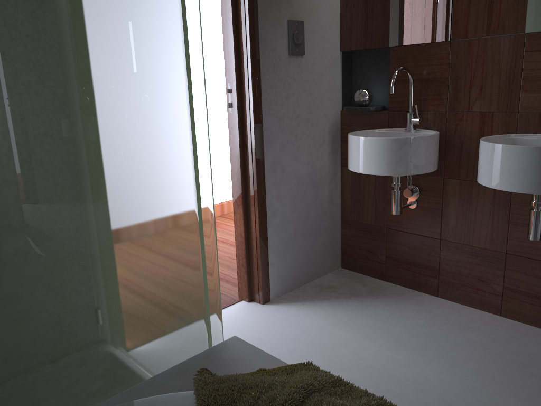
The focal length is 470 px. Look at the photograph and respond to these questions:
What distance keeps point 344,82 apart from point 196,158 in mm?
1739

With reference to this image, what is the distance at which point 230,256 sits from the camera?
124 inches

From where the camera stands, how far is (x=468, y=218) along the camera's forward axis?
224 cm

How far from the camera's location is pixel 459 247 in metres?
2.30

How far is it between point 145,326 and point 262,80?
4.74ft

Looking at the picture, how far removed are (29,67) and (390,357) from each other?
1.68 meters

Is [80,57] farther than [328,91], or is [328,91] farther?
[328,91]

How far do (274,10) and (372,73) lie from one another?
0.70 m

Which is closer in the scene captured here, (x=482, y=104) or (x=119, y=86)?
(x=119, y=86)

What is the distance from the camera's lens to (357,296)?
98.0 inches

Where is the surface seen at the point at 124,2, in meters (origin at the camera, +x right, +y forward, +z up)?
(-0.29, 0.94, 0.40)

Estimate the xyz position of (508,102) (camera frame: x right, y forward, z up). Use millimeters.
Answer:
(1022, 2011, 432)

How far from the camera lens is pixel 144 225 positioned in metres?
1.04

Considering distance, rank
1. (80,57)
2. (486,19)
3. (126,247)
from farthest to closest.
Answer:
1. (486,19)
2. (126,247)
3. (80,57)

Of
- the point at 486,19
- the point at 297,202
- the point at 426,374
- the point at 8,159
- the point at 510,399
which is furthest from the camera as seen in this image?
the point at 297,202

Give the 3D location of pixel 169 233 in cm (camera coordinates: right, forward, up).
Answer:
(-24, 109, -7)

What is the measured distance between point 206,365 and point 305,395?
315 millimetres

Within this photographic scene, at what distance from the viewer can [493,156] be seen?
172cm

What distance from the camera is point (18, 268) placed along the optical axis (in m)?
0.87

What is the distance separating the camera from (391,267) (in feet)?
8.58

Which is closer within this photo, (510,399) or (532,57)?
(510,399)

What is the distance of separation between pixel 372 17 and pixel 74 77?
1.89m

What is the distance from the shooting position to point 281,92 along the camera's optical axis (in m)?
2.31
